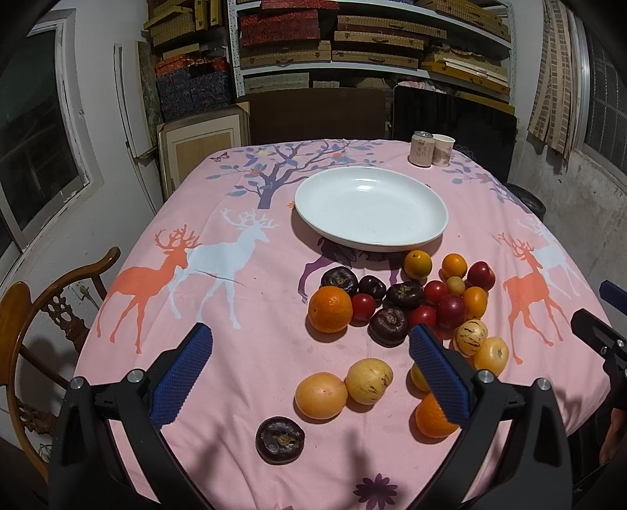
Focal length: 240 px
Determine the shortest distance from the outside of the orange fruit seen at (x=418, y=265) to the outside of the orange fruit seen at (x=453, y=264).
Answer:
Roughly 2.2 cm
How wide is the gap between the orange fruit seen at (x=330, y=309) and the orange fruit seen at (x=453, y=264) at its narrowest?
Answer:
Roughly 14.7 cm
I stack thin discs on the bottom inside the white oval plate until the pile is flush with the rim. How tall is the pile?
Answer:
Roughly 3.1 cm
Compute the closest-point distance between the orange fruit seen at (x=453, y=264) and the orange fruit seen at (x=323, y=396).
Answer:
Roughly 19.6 cm
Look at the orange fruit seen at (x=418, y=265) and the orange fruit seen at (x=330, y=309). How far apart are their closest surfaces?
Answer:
Roughly 10.0 cm
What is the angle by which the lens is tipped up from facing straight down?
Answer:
Roughly 48 degrees
